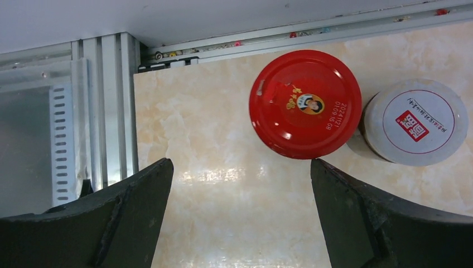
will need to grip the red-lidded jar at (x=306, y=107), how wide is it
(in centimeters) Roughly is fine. 7
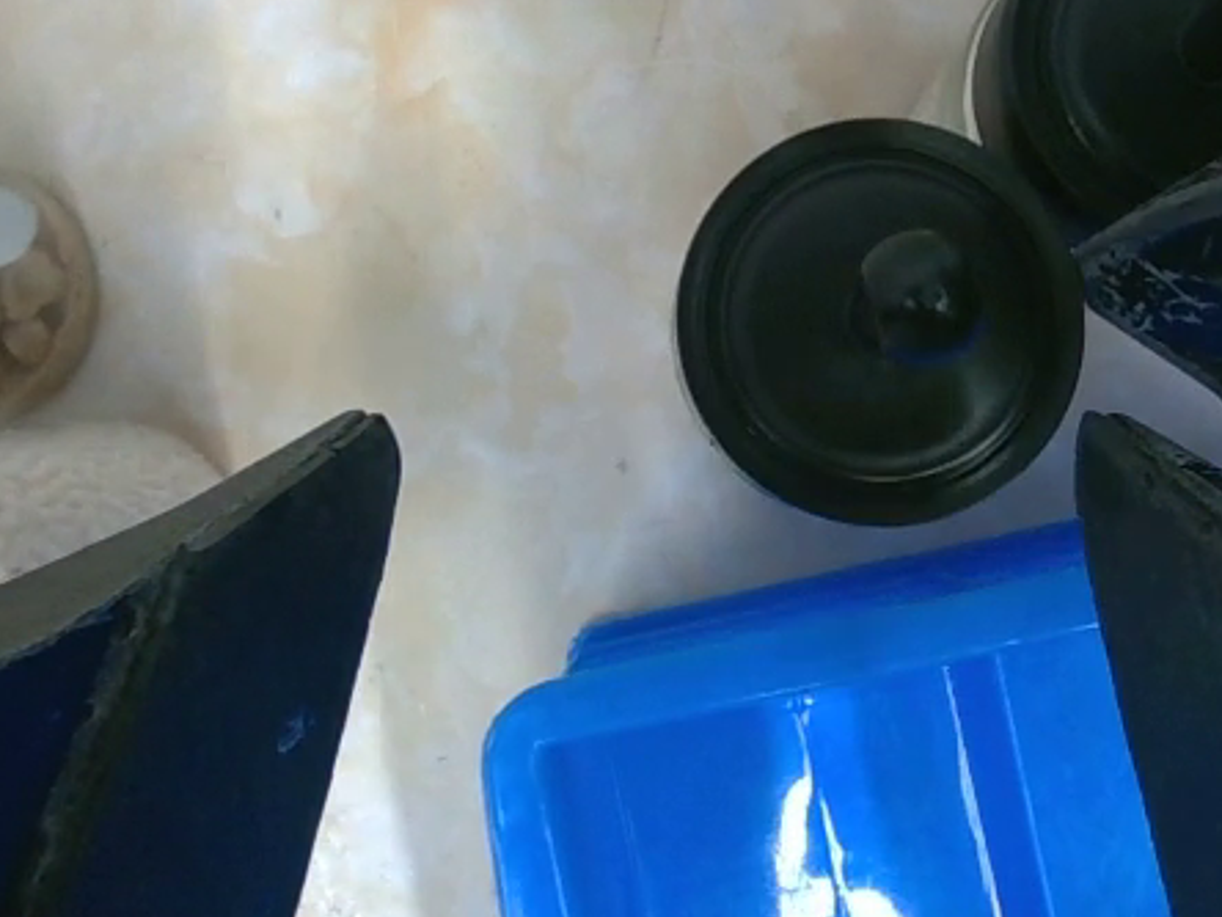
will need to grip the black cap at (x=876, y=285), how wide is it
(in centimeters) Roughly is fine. 6
